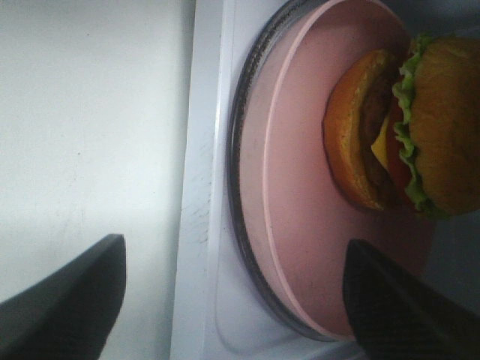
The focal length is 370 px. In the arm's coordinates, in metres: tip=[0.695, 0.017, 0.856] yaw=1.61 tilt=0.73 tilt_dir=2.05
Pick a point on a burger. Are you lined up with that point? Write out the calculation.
Burger: pixel (420, 124)
Going straight down, the gripper lands at: (110, 211)
Error right in the picture ~ 0.120 m
Error up in the picture ~ 0.047 m
Picture right, in the arm's axes = (cos(yaw), sin(yaw)) = (cos(1.61), sin(1.61)) = (-0.039, 0.999)
Picture up, in the arm's axes = (-sin(yaw), cos(yaw)) = (-0.999, -0.039)
Move = error right * picture right + error up * picture up = 0.120 * (-0.039, 0.999) + 0.047 * (-0.999, -0.039) = (-0.052, 0.118) m
New position = tip + move = (0.695, 0.017) + (-0.052, 0.118) = (0.643, 0.135) m
Length of the move = sqrt((-0.052)**2 + 0.118**2) = 0.129 m
Lined up (within 0.02 m)? 0.129 >= 0.02, so no
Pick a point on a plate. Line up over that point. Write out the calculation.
Plate: pixel (300, 195)
Going straight down, the gripper lands at: (110, 211)
Error right in the picture ~ 0.101 m
Error up in the picture ~ 0.004 m
Picture right, in the arm's axes = (cos(yaw), sin(yaw)) = (cos(1.61), sin(1.61)) = (-0.039, 0.999)
Picture up, in the arm's axes = (-sin(yaw), cos(yaw)) = (-0.999, -0.039)
Move = error right * picture right + error up * picture up = 0.101 * (-0.039, 0.999) + 0.004 * (-0.999, -0.039) = (-0.008, 0.101) m
New position = tip + move = (0.695, 0.017) + (-0.008, 0.101) = (0.687, 0.118) m
Length of the move = sqrt((-0.008)**2 + 0.101**2) = 0.101 m
Lined up before the move (within 0.02 m)? 0.101 >= 0.02, so no
